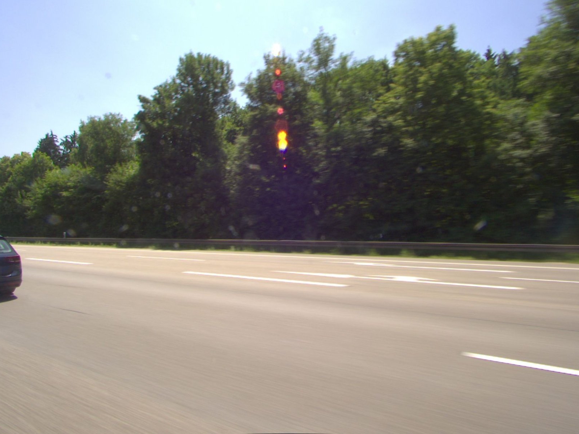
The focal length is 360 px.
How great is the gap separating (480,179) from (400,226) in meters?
6.09

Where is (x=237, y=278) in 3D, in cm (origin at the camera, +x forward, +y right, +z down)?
(1052, -155, 177)

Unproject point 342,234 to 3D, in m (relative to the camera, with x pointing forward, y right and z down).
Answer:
(26.28, 3.94, 1.22)

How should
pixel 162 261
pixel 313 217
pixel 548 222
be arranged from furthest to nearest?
pixel 313 217, pixel 548 222, pixel 162 261

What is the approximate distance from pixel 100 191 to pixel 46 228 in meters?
9.89

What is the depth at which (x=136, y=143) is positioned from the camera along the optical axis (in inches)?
1464

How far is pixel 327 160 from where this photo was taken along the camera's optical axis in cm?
2558

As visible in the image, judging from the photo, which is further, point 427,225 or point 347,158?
point 347,158

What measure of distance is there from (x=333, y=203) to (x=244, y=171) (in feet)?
25.2

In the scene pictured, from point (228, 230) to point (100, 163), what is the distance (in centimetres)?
2176

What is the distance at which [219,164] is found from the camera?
3454cm

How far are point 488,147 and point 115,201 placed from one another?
35437 millimetres

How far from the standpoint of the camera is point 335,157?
27.8 metres

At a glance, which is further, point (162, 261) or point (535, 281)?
point (162, 261)

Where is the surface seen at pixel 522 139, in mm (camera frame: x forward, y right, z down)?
(21292, 13782, -4434)

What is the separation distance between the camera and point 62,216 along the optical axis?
44651mm

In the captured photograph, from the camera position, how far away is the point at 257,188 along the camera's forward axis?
36.8 m

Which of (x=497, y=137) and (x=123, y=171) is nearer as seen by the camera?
(x=497, y=137)

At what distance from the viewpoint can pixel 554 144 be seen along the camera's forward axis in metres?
20.3

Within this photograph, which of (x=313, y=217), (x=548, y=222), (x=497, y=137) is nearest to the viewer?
(x=548, y=222)

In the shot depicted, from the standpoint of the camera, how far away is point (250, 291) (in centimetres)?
844

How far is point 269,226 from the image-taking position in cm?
3033

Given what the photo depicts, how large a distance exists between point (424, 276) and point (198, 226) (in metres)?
26.1
